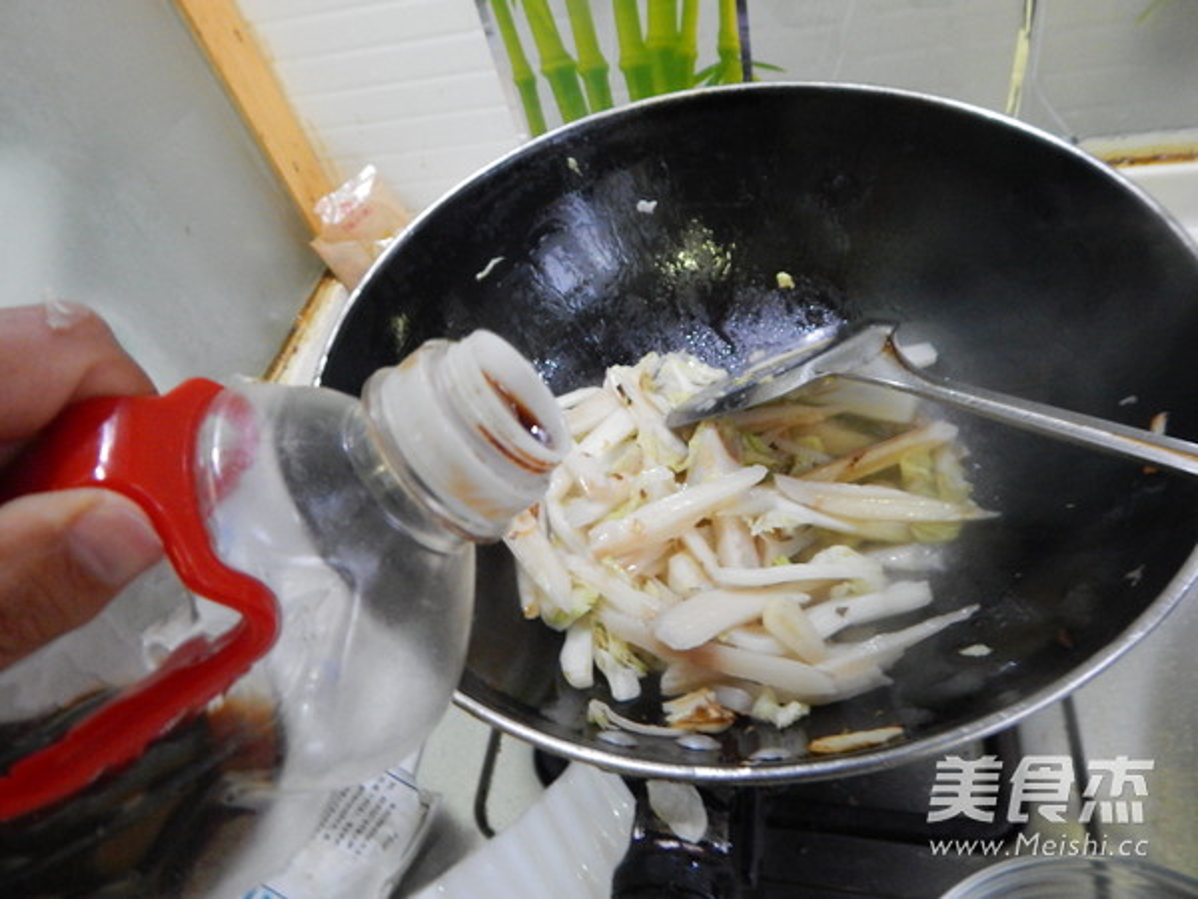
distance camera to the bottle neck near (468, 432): 22.7cm
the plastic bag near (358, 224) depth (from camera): 64.5cm
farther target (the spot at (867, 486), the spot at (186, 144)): the spot at (186, 144)
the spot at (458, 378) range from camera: 22.6cm
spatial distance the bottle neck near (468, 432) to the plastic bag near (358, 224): 45.0cm
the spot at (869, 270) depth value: 45.6cm
